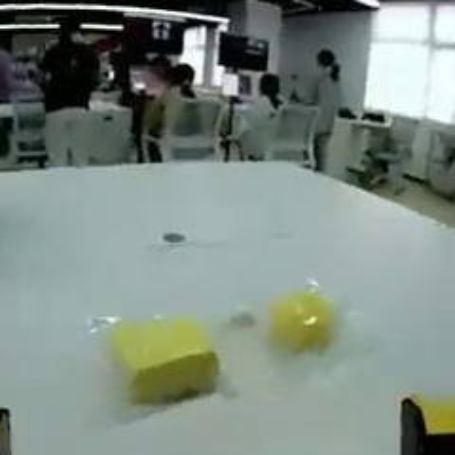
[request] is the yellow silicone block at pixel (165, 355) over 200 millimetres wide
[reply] no
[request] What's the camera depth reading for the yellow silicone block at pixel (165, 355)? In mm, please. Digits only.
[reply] 349
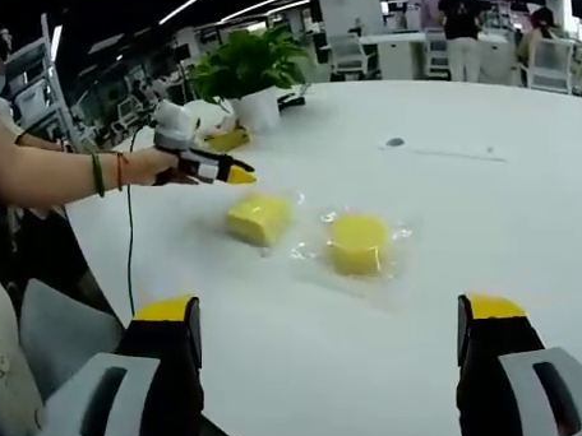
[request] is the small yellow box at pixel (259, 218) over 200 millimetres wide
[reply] no
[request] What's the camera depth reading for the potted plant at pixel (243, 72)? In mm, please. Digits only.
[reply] 639
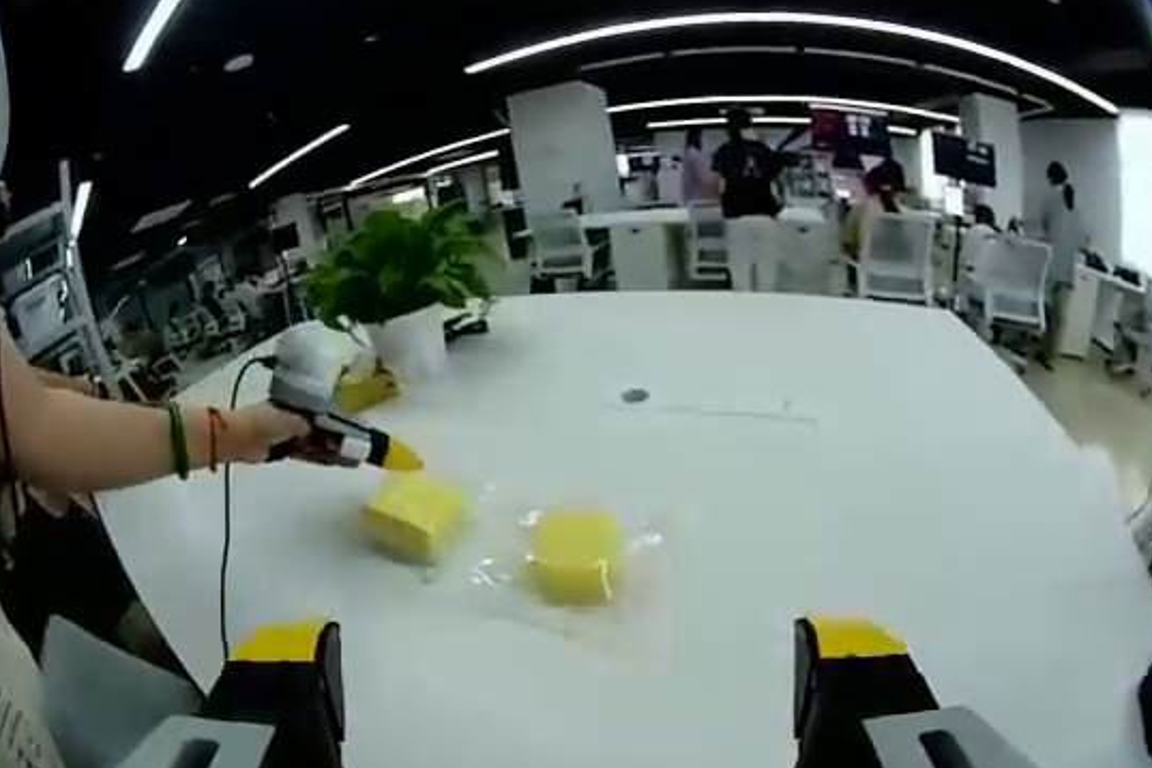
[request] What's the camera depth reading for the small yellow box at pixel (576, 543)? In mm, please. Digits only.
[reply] 352
